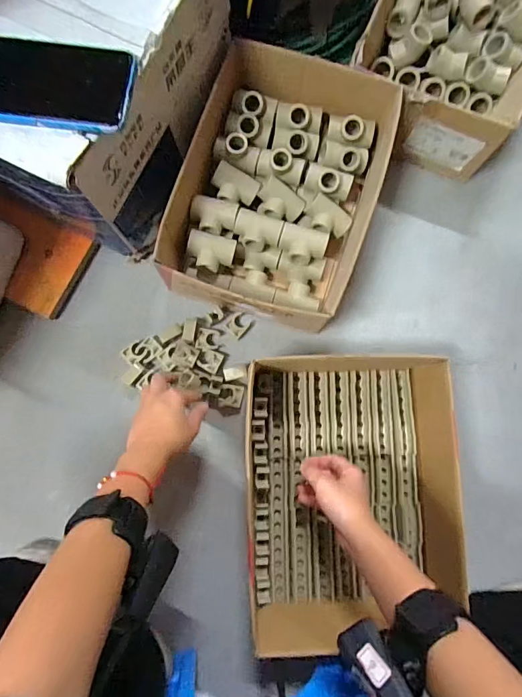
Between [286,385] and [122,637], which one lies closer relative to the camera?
[122,637]

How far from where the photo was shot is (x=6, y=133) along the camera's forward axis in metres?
0.36

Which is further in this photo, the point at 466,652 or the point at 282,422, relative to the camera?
the point at 282,422

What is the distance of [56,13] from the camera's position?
37.5 cm

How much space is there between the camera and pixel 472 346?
0.59 m

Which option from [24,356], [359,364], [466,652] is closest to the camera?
[466,652]

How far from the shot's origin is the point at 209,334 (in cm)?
56.9

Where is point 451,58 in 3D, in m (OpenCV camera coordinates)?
(0.250, -0.380, 0.547)

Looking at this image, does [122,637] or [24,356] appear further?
[24,356]

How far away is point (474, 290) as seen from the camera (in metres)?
0.60

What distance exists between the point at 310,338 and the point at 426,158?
30.3 centimetres

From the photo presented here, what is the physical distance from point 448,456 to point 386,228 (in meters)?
0.33

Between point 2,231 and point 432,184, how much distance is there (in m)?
0.59

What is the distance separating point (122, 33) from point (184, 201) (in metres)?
0.17

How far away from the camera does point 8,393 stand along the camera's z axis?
572mm

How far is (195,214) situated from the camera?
540 millimetres

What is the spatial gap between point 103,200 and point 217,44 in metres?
0.24

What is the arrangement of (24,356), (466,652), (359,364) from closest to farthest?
1. (466,652)
2. (359,364)
3. (24,356)

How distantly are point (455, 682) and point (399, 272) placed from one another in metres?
0.47

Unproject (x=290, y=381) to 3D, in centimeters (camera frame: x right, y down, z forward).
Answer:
(3.9, 4.2, 53.9)

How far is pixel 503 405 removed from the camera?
22.85 inches

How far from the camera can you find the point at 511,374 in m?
0.58

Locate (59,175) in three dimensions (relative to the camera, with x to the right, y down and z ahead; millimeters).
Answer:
(-173, -148, 357)
